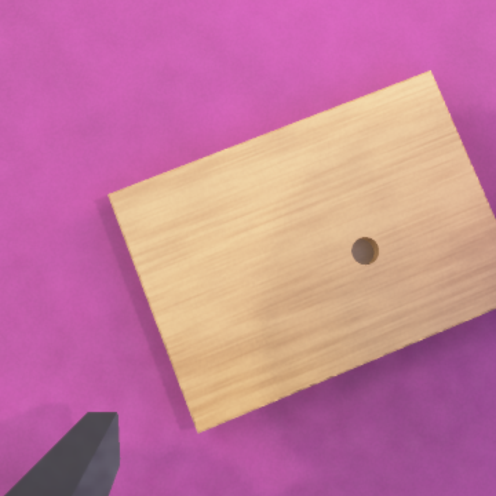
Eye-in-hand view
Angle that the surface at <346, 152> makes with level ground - 0 degrees
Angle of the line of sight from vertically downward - 3 degrees
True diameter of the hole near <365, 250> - 0.007 m
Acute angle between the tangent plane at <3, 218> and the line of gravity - 90 degrees
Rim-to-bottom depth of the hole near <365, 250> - 0.008 m
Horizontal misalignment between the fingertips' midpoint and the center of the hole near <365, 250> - 0.045 m
